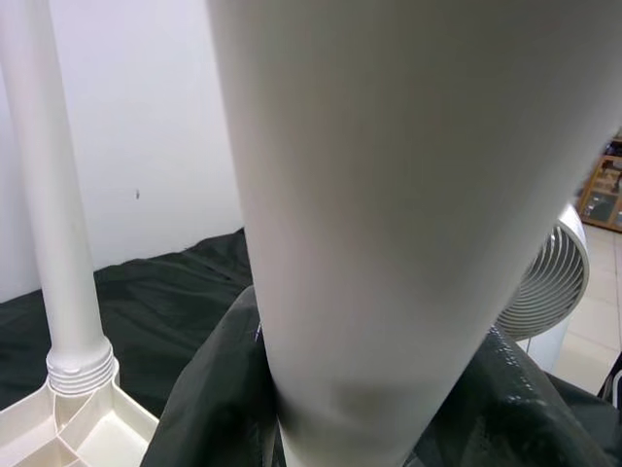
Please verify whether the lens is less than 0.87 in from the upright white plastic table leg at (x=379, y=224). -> no
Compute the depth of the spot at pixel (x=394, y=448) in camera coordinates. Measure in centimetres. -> approximately 6.7 cm
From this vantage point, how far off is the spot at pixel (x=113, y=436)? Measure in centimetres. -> approximately 30.7 cm
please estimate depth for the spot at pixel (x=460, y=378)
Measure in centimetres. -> approximately 6.2 cm
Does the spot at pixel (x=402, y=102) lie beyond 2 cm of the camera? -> yes
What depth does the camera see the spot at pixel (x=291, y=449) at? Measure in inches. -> approximately 3.0 in
